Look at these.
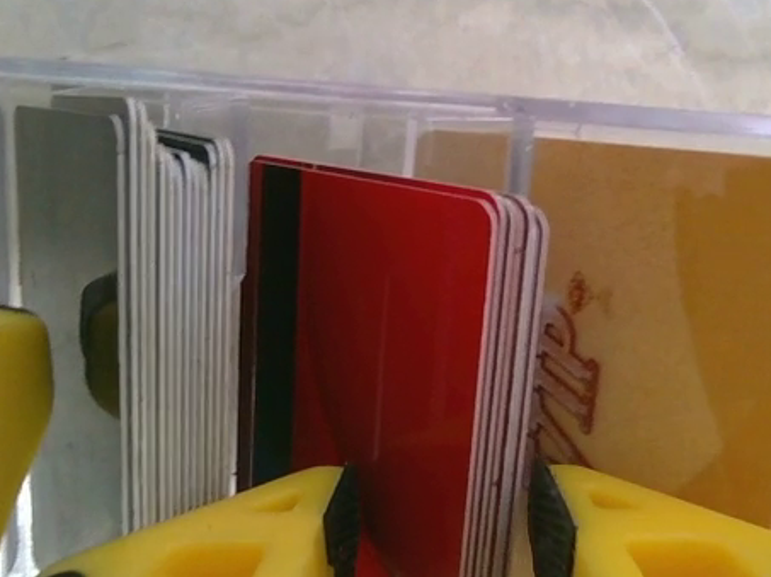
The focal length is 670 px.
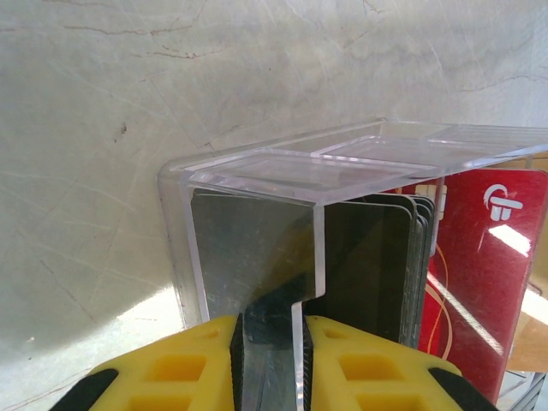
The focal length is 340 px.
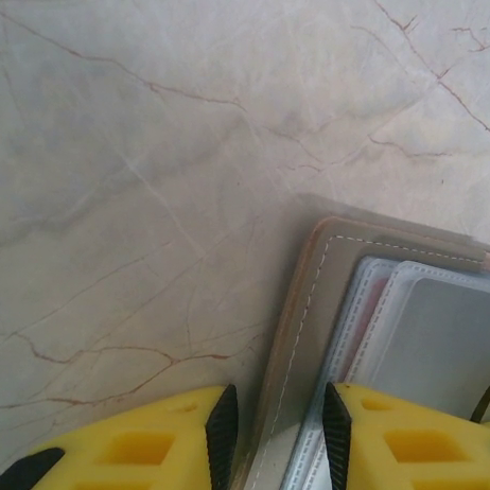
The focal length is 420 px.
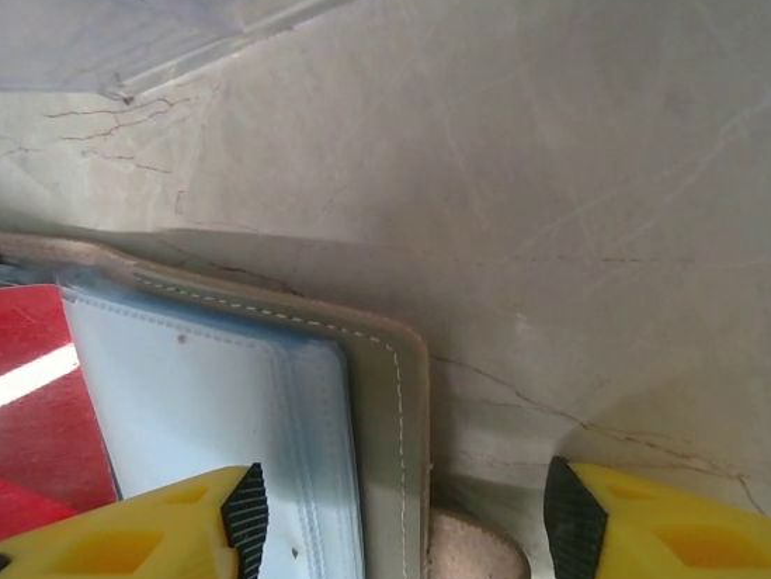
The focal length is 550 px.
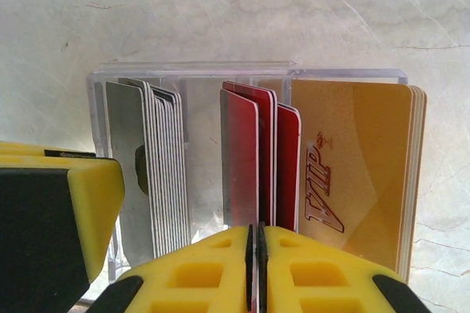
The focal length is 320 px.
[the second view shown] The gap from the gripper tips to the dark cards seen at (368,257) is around 36 millimetres.
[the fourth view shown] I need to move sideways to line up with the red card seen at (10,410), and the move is 91 millimetres left.
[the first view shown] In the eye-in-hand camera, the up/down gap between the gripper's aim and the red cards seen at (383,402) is 17 millimetres up.
